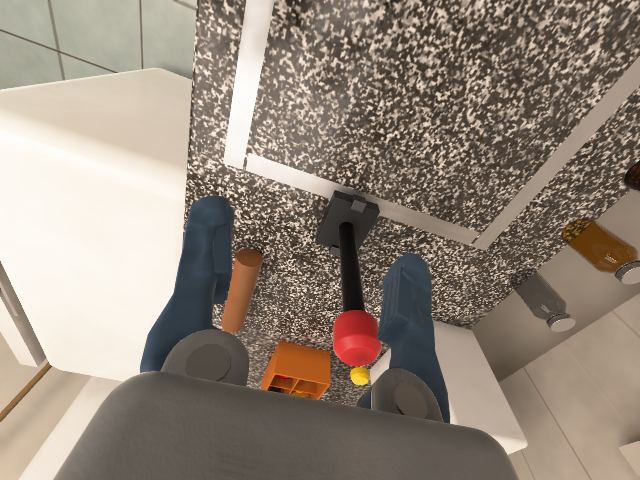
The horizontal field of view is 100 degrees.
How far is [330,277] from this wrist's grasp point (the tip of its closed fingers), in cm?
51.5

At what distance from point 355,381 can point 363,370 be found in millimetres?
14

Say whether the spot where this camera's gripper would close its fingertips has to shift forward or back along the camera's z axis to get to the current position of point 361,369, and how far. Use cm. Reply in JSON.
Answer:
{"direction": "forward", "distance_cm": 15.7}

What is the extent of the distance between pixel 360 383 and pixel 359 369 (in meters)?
0.016

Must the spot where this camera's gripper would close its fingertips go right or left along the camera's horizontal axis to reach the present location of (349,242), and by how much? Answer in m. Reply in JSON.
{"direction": "right", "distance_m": 0.052}

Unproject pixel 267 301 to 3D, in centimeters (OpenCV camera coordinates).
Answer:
(-13.4, 15.8, 68.7)

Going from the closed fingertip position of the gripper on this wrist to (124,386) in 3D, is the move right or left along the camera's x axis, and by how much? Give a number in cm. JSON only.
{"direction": "left", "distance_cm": 2.7}

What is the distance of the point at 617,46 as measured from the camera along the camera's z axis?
361 mm

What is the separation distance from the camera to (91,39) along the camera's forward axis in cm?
111.9

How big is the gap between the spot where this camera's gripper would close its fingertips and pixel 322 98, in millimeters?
358

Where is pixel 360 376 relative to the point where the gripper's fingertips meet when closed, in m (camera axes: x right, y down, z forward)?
(0.044, 0.138, 0.153)

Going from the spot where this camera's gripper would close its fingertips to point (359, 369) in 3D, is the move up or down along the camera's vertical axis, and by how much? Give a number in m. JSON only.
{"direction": "down", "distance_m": 0.133}

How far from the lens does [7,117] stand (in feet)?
1.722

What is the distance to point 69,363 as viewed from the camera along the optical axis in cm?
100.7

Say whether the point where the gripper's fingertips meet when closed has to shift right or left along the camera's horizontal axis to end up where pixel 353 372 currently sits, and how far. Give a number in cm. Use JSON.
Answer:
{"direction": "right", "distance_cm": 3.7}

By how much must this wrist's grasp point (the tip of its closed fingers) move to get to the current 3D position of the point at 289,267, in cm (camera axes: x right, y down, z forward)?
(-6.8, 6.1, 49.2)

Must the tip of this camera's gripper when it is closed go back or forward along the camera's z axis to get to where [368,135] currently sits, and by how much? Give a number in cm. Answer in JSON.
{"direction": "forward", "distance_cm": 31.5}

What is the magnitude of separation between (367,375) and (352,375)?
0.015 meters

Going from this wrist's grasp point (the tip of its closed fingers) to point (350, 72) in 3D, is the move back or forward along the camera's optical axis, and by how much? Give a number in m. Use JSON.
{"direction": "forward", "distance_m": 0.264}

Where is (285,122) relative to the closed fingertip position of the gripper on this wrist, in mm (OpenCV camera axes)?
(-53, -190, 306)
